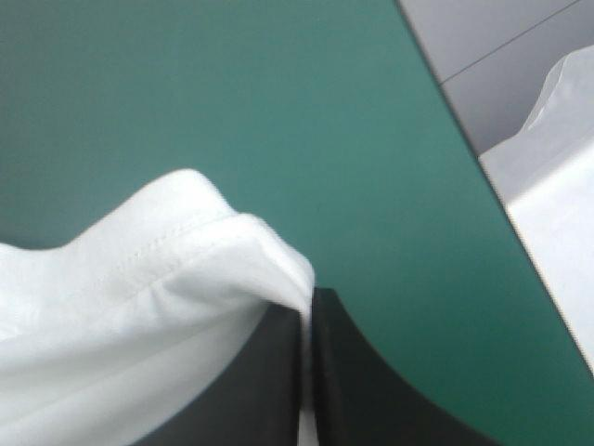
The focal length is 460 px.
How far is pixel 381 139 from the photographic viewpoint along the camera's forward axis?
0.21 m

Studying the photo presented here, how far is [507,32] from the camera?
233 millimetres

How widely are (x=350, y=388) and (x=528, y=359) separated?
0.602 feet

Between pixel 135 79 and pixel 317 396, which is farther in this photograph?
pixel 135 79

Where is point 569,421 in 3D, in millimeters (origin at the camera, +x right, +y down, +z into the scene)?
(131, 105, 221)

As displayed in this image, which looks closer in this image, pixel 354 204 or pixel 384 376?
pixel 384 376

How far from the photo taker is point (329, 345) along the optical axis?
89mm

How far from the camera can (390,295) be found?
210 mm

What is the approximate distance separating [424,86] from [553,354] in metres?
0.14

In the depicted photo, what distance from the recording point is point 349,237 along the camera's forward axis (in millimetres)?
208

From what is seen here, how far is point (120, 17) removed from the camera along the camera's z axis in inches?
7.65

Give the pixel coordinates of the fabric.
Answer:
[139,297]

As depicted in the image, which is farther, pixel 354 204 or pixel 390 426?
pixel 354 204

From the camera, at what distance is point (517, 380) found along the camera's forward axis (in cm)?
21.8

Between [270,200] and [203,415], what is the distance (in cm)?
14.0

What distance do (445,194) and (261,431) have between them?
0.18 meters

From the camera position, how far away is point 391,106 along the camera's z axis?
0.709 ft

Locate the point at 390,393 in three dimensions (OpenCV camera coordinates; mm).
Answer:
(15, 30, 72)
